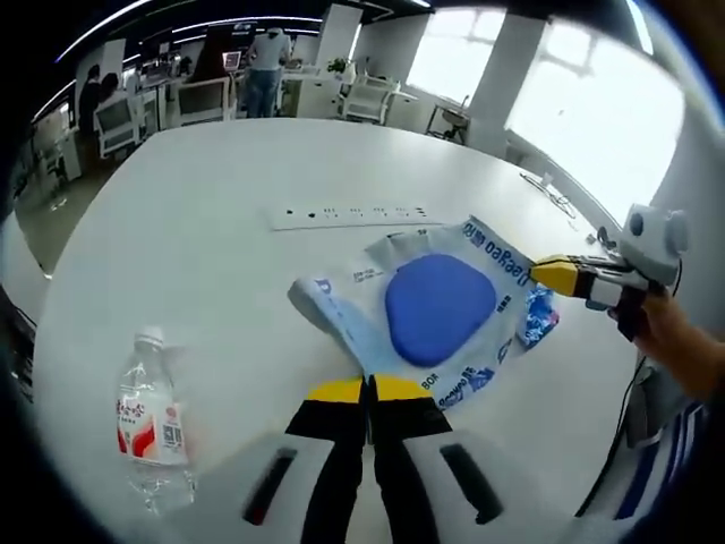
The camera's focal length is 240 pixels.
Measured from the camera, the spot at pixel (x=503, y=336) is 16.2 cm away.
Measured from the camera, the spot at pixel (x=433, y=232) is 19.3 cm away.
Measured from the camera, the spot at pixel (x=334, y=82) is 217.8 cm away.
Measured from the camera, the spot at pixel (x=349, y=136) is 62.7 cm away.
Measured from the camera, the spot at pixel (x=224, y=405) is 14.9 cm away.
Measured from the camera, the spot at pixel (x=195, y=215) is 27.7 cm away.
